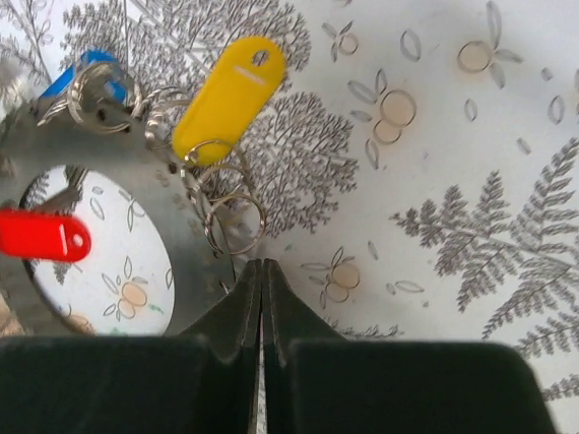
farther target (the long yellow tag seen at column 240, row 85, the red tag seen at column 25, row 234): The red tag
